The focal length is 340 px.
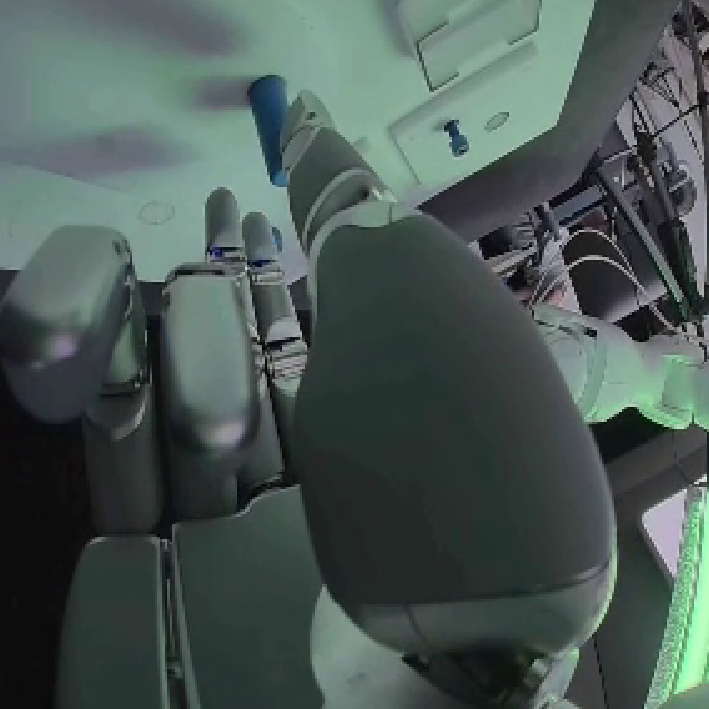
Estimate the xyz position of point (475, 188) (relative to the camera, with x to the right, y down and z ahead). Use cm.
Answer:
(15.5, -16.4, 38.6)

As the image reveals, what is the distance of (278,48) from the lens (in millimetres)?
117

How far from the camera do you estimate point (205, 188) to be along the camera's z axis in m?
0.186

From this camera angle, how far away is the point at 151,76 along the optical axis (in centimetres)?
10.2

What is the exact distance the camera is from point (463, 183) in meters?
0.352

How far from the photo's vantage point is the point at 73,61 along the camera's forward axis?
77 mm

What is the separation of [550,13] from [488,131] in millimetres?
106

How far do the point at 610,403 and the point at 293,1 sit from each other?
46.7 centimetres

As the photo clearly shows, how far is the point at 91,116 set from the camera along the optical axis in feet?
0.335

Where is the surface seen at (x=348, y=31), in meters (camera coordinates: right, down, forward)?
(-0.002, -0.116, 0.122)

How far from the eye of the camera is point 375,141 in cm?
21.2

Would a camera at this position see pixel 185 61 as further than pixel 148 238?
No

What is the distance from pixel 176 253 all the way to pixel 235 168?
9.4 cm

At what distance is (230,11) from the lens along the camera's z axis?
0.093 m

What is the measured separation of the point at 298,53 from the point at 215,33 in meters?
0.040

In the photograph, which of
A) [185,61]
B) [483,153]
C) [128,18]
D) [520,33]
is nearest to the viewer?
[128,18]

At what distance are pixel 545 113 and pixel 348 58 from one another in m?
0.233

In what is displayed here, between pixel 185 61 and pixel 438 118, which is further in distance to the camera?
pixel 438 118

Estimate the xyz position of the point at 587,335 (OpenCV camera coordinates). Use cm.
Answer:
(26.7, -0.8, 33.3)

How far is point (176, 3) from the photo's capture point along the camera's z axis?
0.263ft

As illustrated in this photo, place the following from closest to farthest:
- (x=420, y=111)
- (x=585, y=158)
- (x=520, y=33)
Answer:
(x=520, y=33)
(x=420, y=111)
(x=585, y=158)

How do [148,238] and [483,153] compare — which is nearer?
[148,238]

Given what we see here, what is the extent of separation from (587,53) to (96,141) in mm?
349
